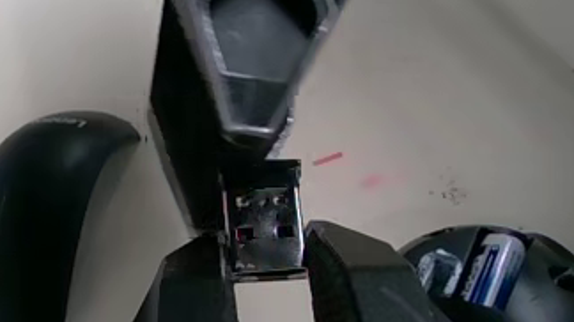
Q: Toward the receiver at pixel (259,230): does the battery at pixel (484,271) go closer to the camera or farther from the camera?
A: closer
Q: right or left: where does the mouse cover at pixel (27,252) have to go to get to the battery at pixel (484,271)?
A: right
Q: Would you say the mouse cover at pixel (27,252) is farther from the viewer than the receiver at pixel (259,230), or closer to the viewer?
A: farther
